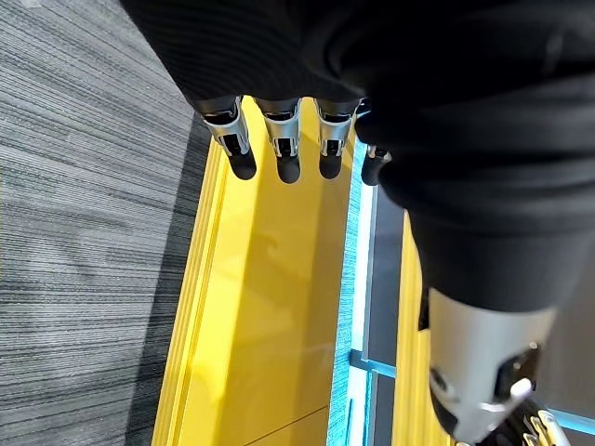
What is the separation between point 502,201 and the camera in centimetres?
4.9

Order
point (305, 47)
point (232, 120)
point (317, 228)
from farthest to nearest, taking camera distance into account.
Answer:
point (317, 228), point (232, 120), point (305, 47)

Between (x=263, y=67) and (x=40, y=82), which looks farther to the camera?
(x=40, y=82)

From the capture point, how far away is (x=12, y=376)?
372 mm

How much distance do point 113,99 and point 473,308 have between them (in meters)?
0.602

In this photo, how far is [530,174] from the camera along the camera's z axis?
0.153 feet

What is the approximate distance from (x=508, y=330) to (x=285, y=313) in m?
0.506

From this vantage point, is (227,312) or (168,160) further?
(168,160)

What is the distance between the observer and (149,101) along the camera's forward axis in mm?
531

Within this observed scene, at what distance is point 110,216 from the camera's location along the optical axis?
473 millimetres

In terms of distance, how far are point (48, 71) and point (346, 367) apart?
102.7 cm

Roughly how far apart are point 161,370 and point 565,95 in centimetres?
62.5

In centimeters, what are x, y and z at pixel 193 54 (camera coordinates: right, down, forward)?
(-2.8, -4.7, 7.4)

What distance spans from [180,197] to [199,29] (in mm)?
555

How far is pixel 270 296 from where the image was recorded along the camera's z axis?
51.2 cm

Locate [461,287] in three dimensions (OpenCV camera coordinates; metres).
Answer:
(0.033, 0.010, 0.062)

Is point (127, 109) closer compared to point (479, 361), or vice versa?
point (479, 361)

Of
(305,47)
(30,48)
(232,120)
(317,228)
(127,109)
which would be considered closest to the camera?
(305,47)

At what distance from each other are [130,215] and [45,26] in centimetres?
29.0

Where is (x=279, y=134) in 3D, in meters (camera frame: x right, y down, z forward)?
(-0.013, -0.057, 0.156)

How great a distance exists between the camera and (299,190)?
0.597 m

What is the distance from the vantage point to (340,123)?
14.3 centimetres

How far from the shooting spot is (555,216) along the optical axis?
0.159ft
